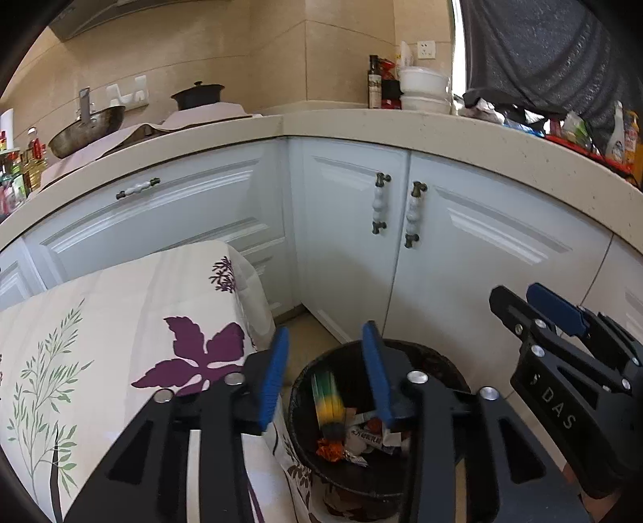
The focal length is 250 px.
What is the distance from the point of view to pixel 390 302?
53.2 centimetres

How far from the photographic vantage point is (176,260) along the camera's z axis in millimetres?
300

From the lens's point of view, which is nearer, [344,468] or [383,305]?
[344,468]

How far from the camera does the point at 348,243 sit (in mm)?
578

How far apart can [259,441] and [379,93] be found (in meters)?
0.902

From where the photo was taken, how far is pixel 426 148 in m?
0.300

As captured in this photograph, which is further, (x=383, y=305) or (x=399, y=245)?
(x=383, y=305)

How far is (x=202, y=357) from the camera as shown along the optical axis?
173mm

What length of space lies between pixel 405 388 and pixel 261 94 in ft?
3.769

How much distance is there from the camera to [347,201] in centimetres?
52.2

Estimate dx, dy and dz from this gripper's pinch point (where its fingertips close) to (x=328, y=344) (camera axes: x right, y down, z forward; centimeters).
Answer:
(1.2, 23.4, 74.0)

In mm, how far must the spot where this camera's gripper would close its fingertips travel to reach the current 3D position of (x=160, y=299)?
212

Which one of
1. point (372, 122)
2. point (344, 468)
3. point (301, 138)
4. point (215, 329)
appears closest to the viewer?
point (215, 329)

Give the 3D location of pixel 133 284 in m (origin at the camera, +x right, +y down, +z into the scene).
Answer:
(-0.254, 0.019, 0.253)

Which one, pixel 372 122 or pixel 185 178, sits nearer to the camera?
pixel 372 122

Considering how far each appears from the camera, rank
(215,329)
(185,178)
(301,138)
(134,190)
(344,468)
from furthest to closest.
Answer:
1. (301,138)
2. (185,178)
3. (134,190)
4. (344,468)
5. (215,329)

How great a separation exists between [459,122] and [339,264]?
46.2 centimetres

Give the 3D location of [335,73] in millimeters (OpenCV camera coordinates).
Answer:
(36, -662, 634)

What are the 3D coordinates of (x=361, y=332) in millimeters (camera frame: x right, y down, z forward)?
(104, 176, 684)

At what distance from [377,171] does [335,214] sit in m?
0.176

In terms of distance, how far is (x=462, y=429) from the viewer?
61 millimetres

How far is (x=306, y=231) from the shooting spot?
721 millimetres

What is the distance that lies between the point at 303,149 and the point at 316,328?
0.643m

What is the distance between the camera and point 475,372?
382 millimetres

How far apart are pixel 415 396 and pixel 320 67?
87.2cm

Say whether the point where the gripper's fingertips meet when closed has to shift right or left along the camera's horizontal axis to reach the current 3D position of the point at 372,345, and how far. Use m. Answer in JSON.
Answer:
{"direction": "right", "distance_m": 0.020}

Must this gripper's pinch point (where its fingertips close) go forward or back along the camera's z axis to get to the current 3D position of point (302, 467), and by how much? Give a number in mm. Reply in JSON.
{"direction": "forward", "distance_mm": 61}
